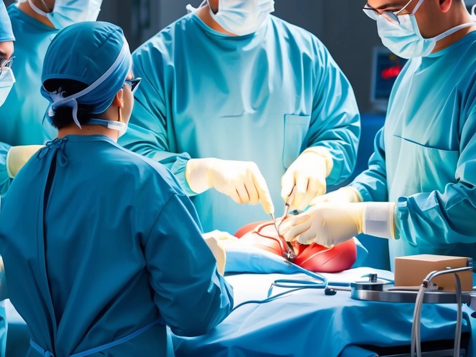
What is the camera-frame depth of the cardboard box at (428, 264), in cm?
375.2
